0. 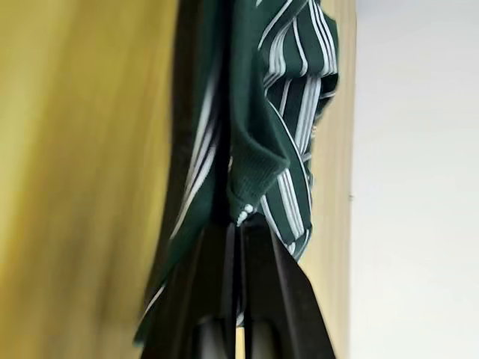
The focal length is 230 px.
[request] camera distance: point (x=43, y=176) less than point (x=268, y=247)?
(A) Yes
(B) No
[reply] B
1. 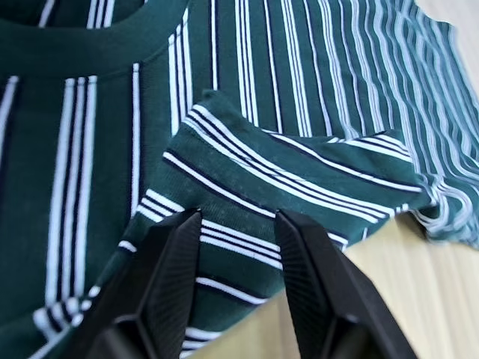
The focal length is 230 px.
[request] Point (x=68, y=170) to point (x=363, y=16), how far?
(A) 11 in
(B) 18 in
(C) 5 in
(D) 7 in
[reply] A
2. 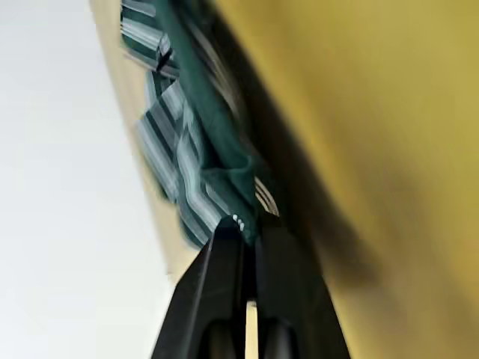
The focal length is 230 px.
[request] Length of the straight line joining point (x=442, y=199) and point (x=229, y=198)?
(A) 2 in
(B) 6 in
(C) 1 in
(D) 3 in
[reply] D
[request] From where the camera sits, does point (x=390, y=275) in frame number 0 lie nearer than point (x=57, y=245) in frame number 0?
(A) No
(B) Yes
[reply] A
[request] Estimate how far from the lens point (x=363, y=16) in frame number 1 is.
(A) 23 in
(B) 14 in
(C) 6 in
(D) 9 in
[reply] D
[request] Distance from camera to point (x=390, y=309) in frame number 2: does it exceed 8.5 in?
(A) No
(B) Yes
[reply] A
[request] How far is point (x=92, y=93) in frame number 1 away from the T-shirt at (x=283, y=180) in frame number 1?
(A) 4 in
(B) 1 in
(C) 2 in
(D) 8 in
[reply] A
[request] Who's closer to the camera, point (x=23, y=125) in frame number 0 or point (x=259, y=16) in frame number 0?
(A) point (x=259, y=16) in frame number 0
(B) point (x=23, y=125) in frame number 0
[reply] B
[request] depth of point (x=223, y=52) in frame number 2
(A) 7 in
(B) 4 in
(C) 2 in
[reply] A
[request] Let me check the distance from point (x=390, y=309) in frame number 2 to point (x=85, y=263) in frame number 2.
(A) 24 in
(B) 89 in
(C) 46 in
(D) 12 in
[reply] A
